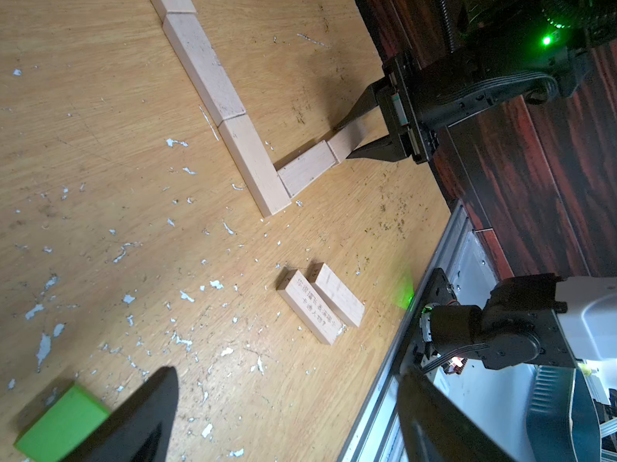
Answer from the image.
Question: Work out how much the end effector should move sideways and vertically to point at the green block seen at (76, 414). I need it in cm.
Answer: 10.8 left, 5.5 down

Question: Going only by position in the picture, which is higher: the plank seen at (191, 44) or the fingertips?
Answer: the plank seen at (191, 44)

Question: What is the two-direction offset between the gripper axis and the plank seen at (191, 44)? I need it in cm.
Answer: 7.7 left, 12.0 up

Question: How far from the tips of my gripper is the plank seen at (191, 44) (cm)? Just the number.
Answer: 25.0

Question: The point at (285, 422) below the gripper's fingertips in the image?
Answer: yes

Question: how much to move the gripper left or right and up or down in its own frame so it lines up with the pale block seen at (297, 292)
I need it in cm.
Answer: 1.6 right, 6.9 down

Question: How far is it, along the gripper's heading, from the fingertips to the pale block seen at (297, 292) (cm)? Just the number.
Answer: 13.0

